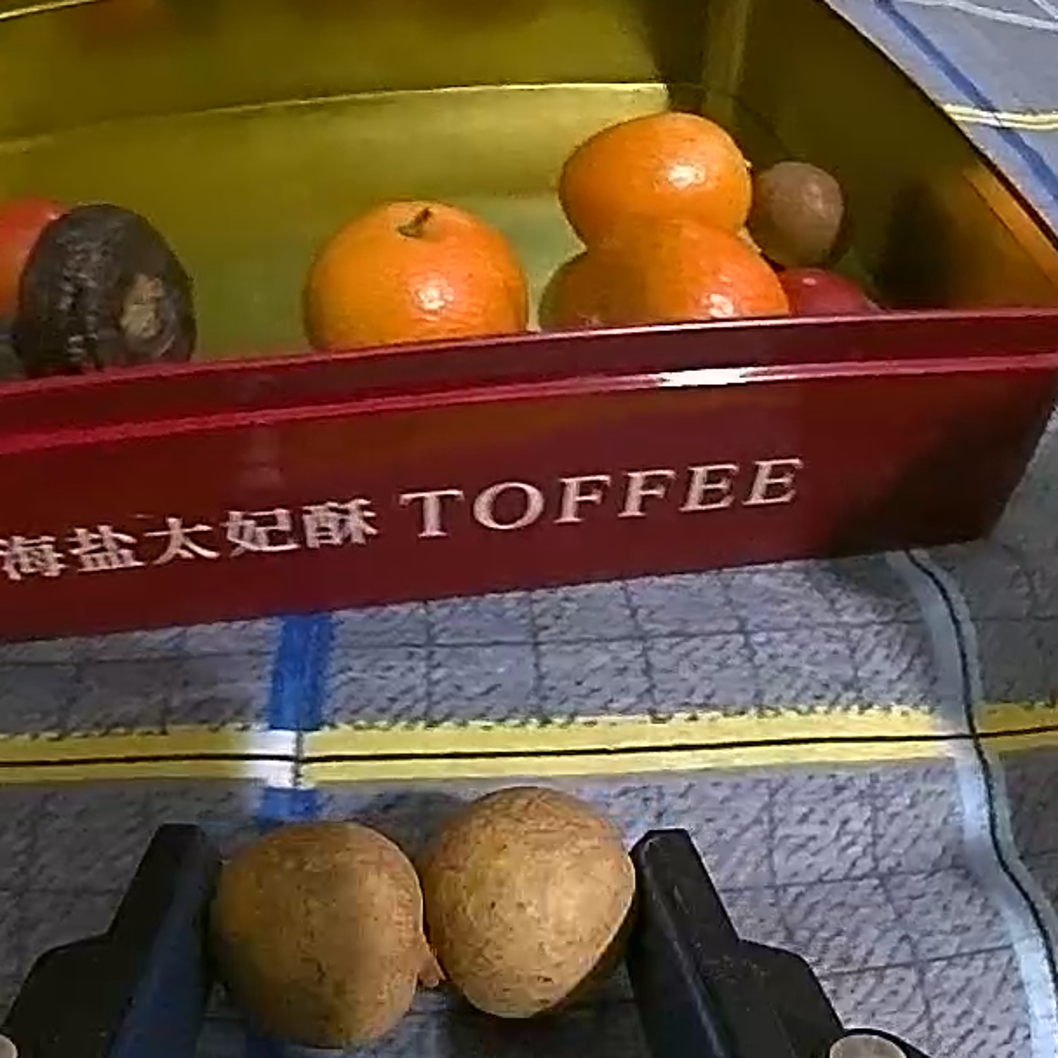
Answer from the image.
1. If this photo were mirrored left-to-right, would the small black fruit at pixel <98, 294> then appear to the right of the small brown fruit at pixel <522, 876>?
yes
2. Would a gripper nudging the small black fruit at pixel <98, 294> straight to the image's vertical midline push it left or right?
right
